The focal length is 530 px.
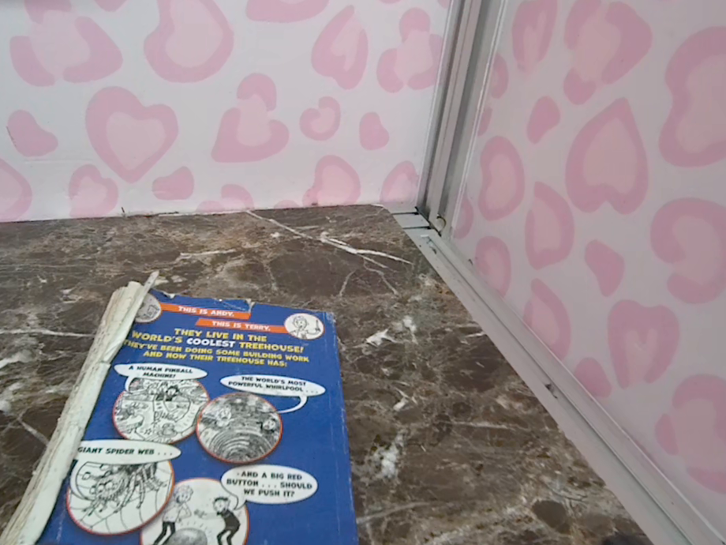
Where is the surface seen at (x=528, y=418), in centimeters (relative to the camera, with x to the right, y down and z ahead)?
(9.1, 7.6, 30.6)

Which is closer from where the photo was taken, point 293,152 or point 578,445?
point 578,445

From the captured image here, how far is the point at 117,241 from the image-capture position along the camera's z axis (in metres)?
0.401

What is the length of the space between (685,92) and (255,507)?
1.077ft

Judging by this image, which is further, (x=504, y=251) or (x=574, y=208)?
(x=504, y=251)

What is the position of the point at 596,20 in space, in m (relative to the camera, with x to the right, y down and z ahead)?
(0.165, -0.168, 0.393)

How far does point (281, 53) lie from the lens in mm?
461

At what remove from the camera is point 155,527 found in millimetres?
189

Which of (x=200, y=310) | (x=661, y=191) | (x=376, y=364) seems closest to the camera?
(x=200, y=310)

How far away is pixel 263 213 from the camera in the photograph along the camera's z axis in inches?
18.45

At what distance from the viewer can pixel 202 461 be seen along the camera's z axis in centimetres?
21.5

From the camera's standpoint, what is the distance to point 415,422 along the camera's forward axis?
29.0 cm

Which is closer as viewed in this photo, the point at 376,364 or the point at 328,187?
the point at 376,364

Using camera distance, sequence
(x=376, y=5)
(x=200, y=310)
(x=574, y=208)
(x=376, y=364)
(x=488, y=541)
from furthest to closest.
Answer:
1. (x=376, y=5)
2. (x=574, y=208)
3. (x=376, y=364)
4. (x=200, y=310)
5. (x=488, y=541)

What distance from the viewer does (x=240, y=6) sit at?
43.2 centimetres

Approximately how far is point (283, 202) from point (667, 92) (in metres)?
0.326

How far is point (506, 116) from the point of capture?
0.491 meters

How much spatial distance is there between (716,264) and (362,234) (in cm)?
24.9

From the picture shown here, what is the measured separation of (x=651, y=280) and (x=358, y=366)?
0.201m

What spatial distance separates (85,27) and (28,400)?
0.279m

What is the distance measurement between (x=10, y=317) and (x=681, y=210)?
0.418m

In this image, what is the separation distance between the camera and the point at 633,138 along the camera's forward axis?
37.3 centimetres

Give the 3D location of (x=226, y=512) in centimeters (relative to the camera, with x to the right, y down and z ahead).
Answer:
(-5.3, 8.5, 20.0)
